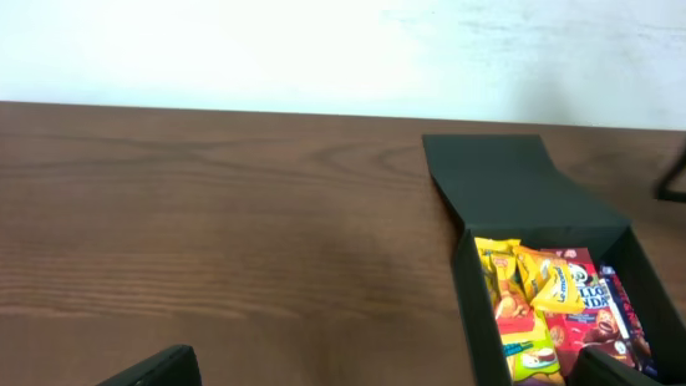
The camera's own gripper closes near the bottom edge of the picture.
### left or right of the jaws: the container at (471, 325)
right

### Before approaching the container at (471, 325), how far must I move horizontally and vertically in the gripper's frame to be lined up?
right: 97 mm; down: 217 mm

